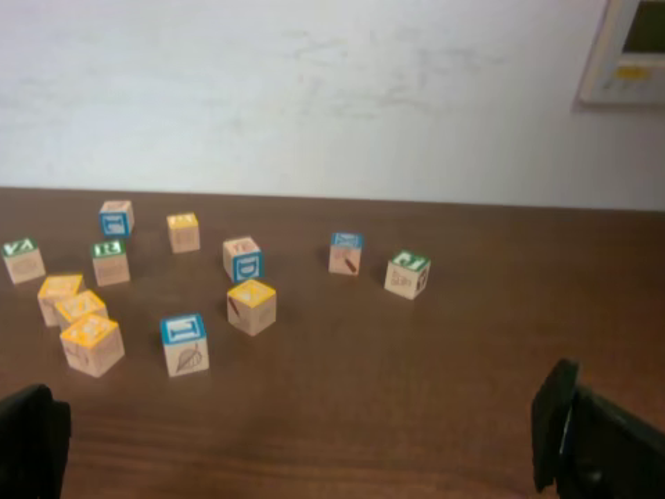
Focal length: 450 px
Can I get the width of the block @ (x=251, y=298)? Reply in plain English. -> The width of the block @ (x=251, y=298) is 0.039 m.
